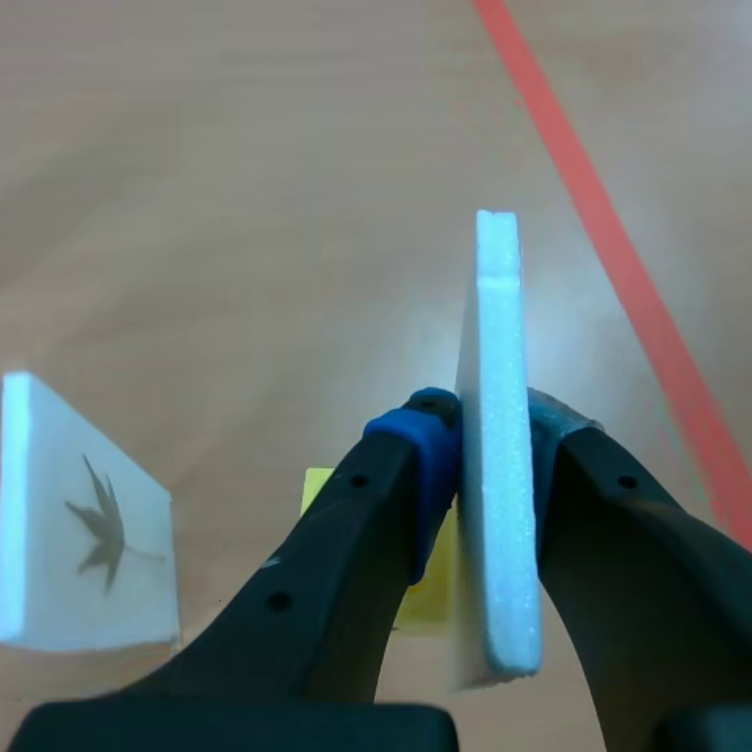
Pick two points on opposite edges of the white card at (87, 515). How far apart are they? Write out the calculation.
Actual size ≈ 5.6 cm
Endpoints: (87, 420), (87, 649)
Size in pixels = 649 - 420 = 229 px
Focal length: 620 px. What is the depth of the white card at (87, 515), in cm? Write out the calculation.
Distance = focal length × actual size / size in pixels = 620 × 5.6 / 229 = 15.2 cm
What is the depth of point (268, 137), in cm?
30.1
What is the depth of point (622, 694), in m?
0.084
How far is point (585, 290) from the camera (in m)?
0.275
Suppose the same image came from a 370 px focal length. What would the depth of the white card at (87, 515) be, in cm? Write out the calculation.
Distance = focal length × actual size / size in pixels = 370 × 5.6 / 229 = 9.0 cm
